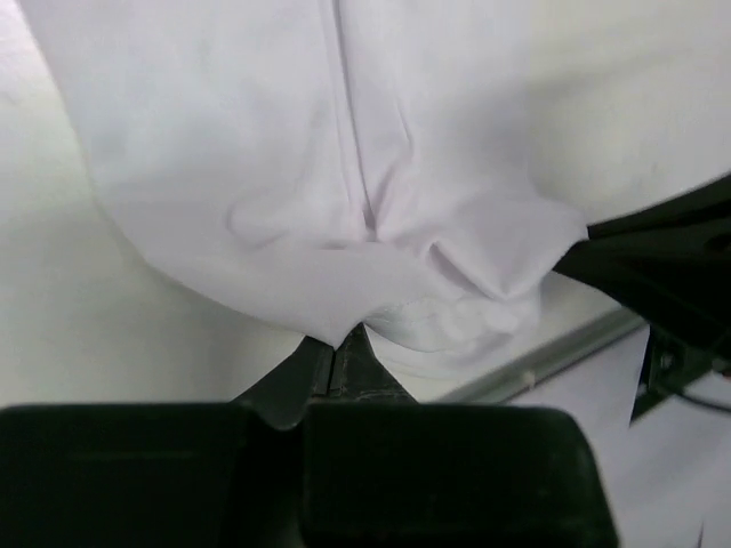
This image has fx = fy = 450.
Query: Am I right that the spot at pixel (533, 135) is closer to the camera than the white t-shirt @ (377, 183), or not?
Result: nope
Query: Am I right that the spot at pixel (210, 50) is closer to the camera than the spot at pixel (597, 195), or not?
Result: yep
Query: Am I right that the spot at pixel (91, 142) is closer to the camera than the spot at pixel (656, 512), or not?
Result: yep
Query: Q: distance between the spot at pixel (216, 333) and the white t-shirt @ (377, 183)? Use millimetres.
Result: roughly 109 mm
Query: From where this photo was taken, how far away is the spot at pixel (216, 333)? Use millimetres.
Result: roughly 222 mm
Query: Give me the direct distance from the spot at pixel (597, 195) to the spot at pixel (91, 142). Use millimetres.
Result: roughly 301 mm
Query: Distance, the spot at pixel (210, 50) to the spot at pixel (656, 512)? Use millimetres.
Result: roughly 682 mm
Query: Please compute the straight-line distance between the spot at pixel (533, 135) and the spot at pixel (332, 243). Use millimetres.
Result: roughly 145 mm
